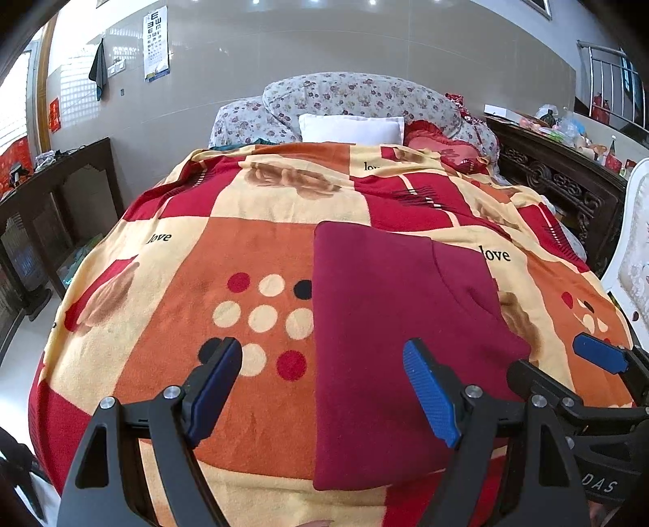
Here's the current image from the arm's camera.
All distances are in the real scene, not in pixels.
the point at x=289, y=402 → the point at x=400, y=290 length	13.6 centimeters
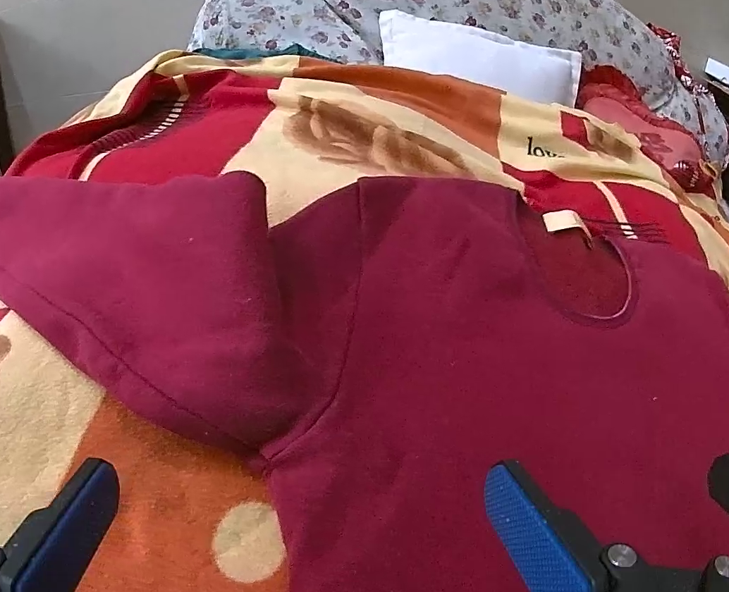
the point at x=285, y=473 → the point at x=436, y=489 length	6.6 centimeters
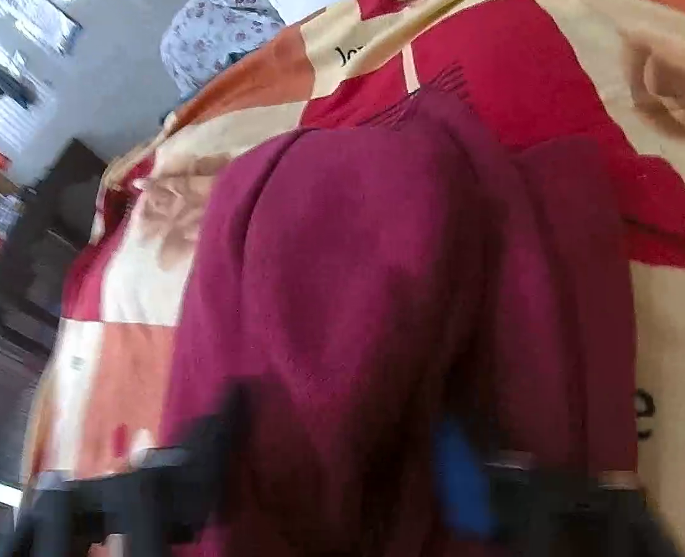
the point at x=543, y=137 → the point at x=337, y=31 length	28.4 centimeters
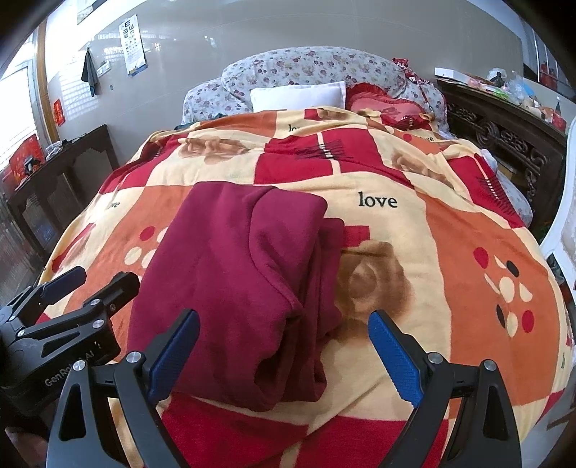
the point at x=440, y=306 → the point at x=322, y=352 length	13.6 centimeters
